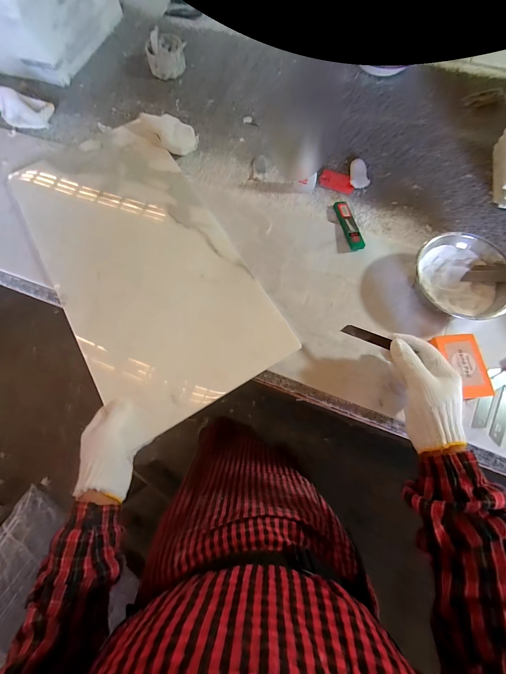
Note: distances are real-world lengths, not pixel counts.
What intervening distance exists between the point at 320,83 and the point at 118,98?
47.1 centimetres

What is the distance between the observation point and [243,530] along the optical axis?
1.092 ft

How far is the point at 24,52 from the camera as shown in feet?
1.986

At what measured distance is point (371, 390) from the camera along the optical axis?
0.422m

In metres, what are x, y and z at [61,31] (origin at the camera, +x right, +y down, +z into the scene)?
(-0.429, -0.687, 0.618)

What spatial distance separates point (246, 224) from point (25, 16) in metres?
0.622

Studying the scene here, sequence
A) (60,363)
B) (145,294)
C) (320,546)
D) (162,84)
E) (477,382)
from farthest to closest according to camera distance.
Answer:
(60,363), (162,84), (145,294), (477,382), (320,546)

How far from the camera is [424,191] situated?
1.788ft

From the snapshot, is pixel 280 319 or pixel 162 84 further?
pixel 162 84

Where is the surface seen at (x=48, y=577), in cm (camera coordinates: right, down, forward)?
(-20.9, 24.6, 28.1)

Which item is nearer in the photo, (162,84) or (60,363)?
(162,84)

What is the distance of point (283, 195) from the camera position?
54.7cm

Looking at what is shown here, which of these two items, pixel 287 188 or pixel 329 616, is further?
pixel 287 188

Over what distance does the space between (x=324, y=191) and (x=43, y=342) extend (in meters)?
1.436

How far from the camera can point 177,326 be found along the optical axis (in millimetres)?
462

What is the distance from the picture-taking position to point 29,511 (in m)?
0.546

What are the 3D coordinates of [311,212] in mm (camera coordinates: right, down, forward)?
(112, -240, 530)

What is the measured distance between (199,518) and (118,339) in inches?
11.72

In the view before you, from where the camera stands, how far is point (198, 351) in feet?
1.462

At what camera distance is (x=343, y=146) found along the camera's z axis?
0.590 meters

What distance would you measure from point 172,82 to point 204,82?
0.075 meters

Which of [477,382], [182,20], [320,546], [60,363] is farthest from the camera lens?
[60,363]

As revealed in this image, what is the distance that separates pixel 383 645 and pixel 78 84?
1.058 m
